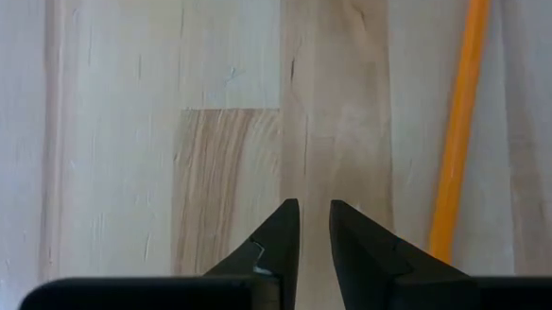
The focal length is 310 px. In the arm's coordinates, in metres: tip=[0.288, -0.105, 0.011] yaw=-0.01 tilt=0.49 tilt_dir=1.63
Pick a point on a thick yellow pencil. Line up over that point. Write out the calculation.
Thick yellow pencil: at (467, 79)
Where the gripper would land: (313, 211)
Offset right in the picture ≈ 0.060 m
Offset up in the picture ≈ 0.050 m
Picture right, in the arm's axes = (cos(yaw), sin(yaw)) = (cos(-0.01), sin(-0.01)) = (1.000, -0.010)
Picture up, in the arm's axes = (-sin(yaw), cos(yaw)) = (0.010, 1.000)
Move = offset right × picture right + offset up × picture up = 0.060 × (1.000, -0.010) + 0.050 × (0.010, 1.000) = (0.060, 0.049) m
Goal = tip + move = (0.288, -0.105) + (0.060, 0.049) = (0.348, -0.056) m
Distance to move = √(0.060² + 0.049²) = 0.077 m
Lined up before the move (within 0.02 m)? 0.077 ≥ 0.02, so no
